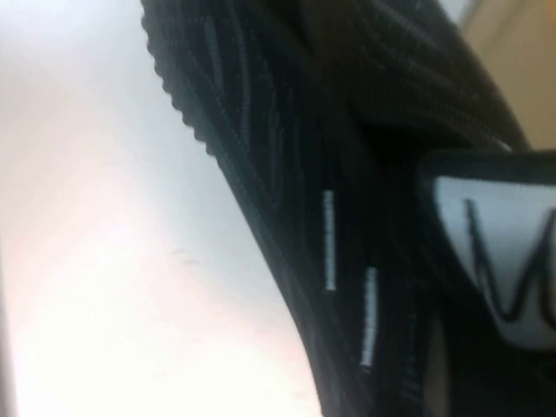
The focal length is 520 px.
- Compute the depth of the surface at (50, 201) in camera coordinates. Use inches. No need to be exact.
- 15 inches.
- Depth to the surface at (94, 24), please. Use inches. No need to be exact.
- 16 inches.
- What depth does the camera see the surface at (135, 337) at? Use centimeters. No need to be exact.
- 35 centimeters.
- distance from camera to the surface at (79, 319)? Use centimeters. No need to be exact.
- 36 centimeters.
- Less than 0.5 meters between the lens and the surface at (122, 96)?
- Yes.
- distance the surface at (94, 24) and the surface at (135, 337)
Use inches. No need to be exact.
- 9 inches.
